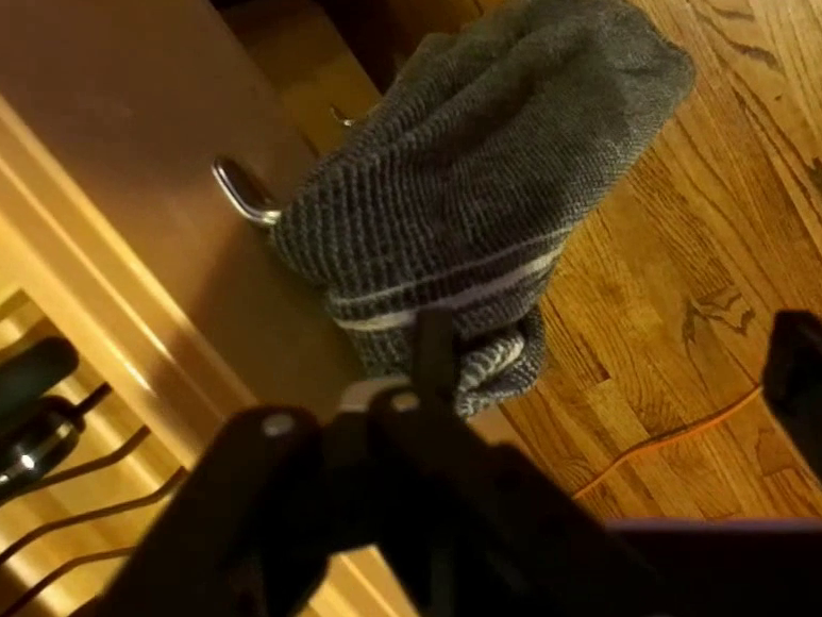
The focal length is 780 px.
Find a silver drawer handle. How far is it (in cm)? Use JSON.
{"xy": [244, 193], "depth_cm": 24.6}
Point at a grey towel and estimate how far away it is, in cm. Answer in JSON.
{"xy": [429, 219], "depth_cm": 25.4}
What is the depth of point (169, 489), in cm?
31.5
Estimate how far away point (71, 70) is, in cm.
21.3
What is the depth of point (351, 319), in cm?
24.0
